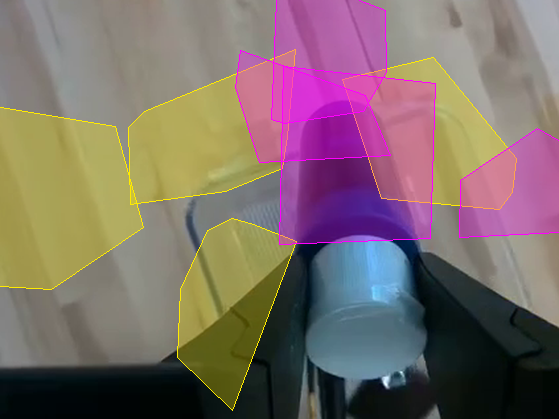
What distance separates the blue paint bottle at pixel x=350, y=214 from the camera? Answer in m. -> Roughly 0.103 m.
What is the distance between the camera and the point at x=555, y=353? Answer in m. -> Roughly 0.058 m from the viewpoint.
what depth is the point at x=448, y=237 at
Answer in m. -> Approximately 0.328 m.
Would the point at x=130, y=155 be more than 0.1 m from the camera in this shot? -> Yes.
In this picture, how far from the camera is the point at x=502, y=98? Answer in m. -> Approximately 0.334 m.
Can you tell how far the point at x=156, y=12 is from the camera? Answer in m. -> It's roughly 0.326 m from the lens.
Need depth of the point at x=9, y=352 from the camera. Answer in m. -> Approximately 0.312 m.
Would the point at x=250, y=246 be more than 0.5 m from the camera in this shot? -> No.
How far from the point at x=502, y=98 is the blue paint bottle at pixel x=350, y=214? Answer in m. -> That's roughly 0.299 m.
